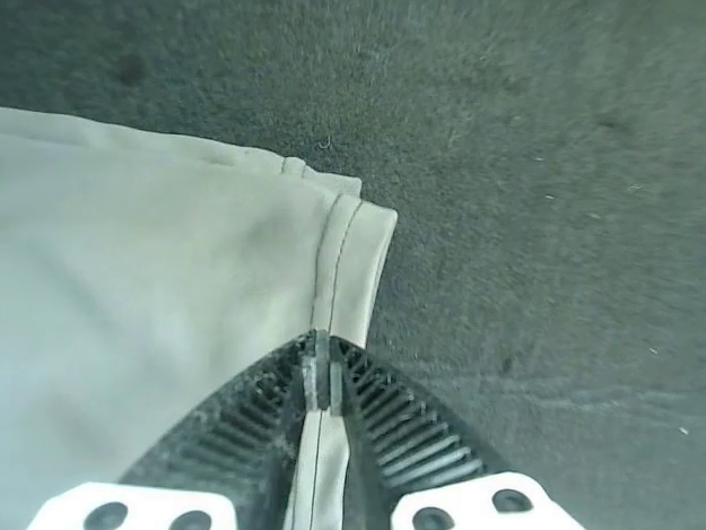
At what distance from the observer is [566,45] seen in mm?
184

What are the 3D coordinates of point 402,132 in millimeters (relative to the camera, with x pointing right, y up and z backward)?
(18, 49, -188)

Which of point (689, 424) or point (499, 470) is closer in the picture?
point (499, 470)

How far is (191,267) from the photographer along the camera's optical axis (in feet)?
0.540

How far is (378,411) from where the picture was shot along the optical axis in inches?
3.60

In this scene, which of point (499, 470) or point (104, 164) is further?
point (104, 164)

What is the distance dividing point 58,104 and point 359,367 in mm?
153

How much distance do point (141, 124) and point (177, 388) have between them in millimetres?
92

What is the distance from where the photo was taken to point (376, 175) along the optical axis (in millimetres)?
191

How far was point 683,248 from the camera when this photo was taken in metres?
0.200

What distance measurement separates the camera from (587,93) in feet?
0.616

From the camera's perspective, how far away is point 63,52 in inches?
7.06

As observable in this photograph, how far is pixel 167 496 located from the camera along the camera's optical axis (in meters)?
0.068

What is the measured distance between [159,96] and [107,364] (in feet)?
0.310

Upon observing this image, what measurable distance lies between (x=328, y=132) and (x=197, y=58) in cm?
5.3

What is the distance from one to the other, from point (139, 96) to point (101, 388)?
101mm

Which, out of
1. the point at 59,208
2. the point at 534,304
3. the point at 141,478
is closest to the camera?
the point at 141,478

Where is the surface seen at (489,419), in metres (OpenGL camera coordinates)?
(0.056, -0.064, -0.213)

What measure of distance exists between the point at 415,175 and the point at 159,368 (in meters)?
0.112

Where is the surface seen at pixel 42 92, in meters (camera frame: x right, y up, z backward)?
(-0.110, 0.061, -0.181)

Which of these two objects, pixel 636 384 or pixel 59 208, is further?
pixel 636 384

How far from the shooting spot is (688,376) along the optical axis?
211 mm

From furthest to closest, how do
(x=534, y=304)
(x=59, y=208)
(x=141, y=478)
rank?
(x=534, y=304), (x=59, y=208), (x=141, y=478)
